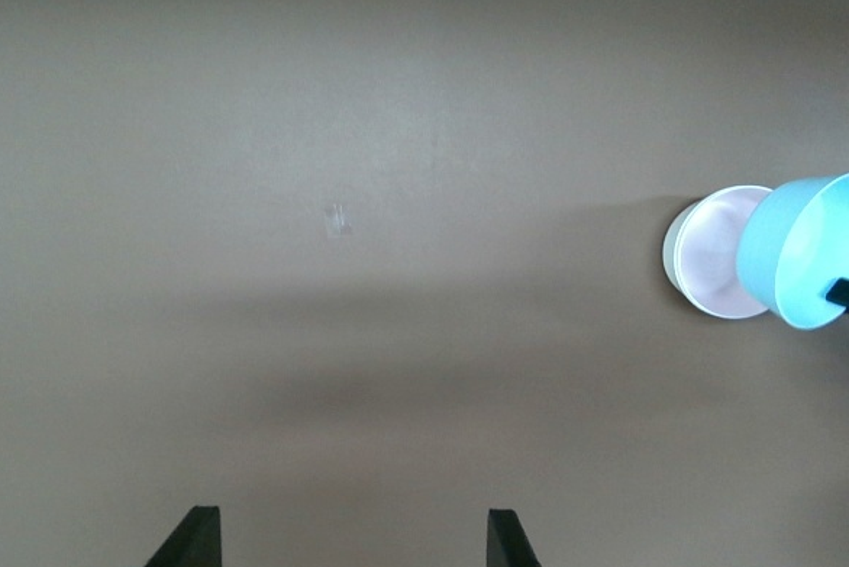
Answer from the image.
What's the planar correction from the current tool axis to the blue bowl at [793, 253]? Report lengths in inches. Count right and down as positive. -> [12.5, -3.4]
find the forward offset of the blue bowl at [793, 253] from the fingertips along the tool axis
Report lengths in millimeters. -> 268
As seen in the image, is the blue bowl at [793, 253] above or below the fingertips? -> above
